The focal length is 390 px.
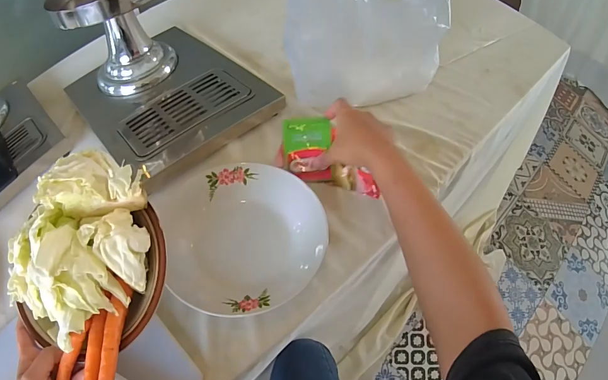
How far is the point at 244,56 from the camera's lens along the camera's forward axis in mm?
708

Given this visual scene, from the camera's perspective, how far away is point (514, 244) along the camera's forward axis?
51.78 inches

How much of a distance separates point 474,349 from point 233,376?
0.822ft

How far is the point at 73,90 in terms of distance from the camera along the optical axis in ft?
2.016

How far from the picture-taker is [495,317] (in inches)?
12.13

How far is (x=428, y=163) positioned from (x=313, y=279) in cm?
25.0

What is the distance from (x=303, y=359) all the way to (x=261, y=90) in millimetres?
481

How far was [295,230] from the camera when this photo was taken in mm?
449

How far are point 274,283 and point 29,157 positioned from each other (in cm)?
45.5

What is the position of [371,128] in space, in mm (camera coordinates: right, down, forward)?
(79, -73, 447)

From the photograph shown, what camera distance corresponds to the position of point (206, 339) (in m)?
0.395

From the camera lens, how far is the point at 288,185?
1.584ft

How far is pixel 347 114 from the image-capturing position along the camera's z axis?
0.481 m

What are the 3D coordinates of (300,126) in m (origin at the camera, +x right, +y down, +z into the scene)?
(-0.004, -0.090, 0.546)

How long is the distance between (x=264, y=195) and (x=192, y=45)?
0.357 m

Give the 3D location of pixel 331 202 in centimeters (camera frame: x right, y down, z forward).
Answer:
(3.6, 1.6, 51.3)

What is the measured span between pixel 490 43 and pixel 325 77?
0.528m

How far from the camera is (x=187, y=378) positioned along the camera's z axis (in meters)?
0.367
